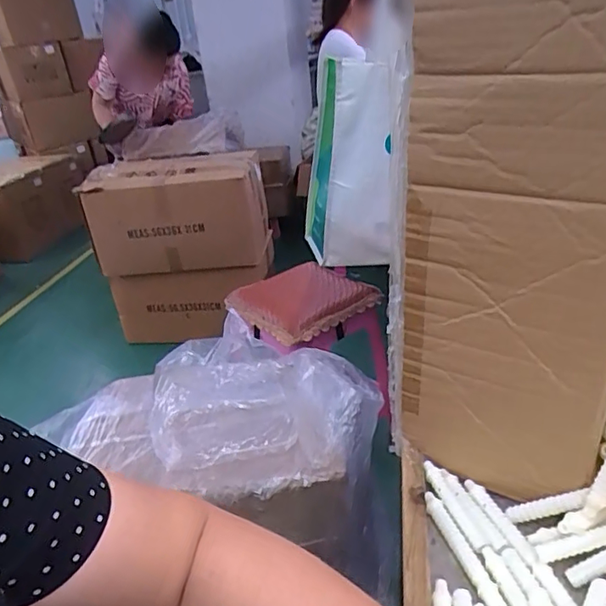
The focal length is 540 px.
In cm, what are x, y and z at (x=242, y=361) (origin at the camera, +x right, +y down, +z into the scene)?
(-11.6, 11.1, 103.9)

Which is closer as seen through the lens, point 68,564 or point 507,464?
point 68,564

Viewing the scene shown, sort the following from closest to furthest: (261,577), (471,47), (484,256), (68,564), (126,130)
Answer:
(68,564) → (261,577) → (471,47) → (484,256) → (126,130)

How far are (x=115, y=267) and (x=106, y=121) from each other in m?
0.939

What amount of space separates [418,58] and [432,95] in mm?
28

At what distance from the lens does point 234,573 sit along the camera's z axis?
304mm

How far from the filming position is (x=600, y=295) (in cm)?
37.0

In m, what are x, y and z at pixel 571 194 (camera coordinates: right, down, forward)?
(0.172, -0.069, 0.347)

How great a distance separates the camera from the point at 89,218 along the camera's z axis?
6.100ft

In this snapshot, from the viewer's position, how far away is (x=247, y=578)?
300 millimetres

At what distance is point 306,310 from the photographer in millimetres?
1283

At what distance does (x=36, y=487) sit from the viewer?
0.803ft

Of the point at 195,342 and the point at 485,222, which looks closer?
the point at 485,222

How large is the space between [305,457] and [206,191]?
112.0 cm

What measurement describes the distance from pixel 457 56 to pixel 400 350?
245 mm

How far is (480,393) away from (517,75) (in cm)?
25.3

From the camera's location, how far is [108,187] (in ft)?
5.892

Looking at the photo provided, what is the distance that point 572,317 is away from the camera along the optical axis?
387 mm

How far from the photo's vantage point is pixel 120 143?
2479mm

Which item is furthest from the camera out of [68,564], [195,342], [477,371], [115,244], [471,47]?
[115,244]

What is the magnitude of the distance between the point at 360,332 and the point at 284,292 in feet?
0.738

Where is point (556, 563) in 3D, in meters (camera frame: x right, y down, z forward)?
(0.201, 0.206, 0.430)
